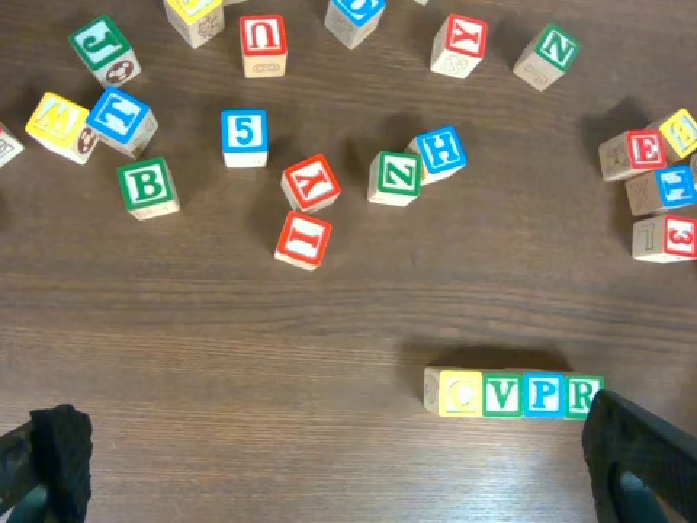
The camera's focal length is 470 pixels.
Prompt: What is the distance between the camera and the point at (491, 87)?
a: 26 centimeters
b: 39 centimeters
Response: b

Prompt: what is distance of the point at (413, 417) to the camera
a: 34 centimeters
b: 17 centimeters
c: 4 centimeters
d: 8 centimeters
Response: a

Prompt: which one closer to camera, the point at (272, 250) or the point at (613, 96)?
a: the point at (613, 96)
b: the point at (272, 250)
Response: b

Prompt: Say the depth of the point at (365, 159).
a: 15 centimeters
b: 23 centimeters
c: 36 centimeters
d: 56 centimeters
Response: c

Prompt: Taking 17 centimeters as the threshold, is the point at (221, 314) beyond it from the camera?
a: No
b: Yes
Response: b

Prompt: How far into the scene is the point at (70, 254), counting from the camera?
a: 16 centimeters
b: 61 centimeters
c: 8 centimeters
d: 31 centimeters
Response: d

